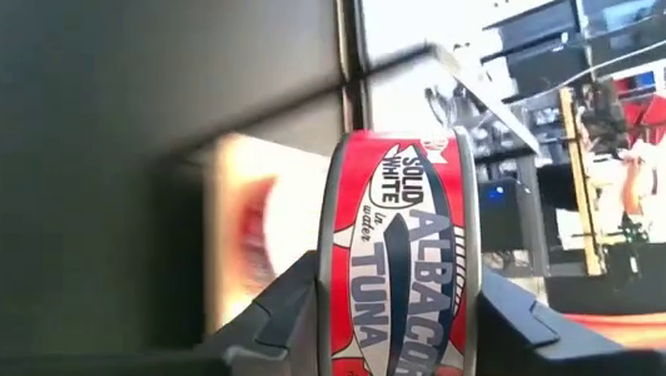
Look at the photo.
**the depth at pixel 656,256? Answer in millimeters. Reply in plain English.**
From the lens, pixel 656,256 is about 3077mm away.

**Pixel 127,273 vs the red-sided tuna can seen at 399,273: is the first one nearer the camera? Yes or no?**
no

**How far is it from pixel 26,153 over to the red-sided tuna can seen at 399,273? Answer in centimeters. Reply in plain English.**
The estimated distance from the red-sided tuna can seen at 399,273 to pixel 26,153 is 20.4cm.

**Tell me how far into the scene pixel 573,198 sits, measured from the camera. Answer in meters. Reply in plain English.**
The depth of pixel 573,198 is 2.747m.

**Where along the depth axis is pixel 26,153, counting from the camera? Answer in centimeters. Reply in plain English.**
Pixel 26,153 is at a depth of 20.1cm.

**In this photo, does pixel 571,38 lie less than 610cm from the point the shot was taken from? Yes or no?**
yes

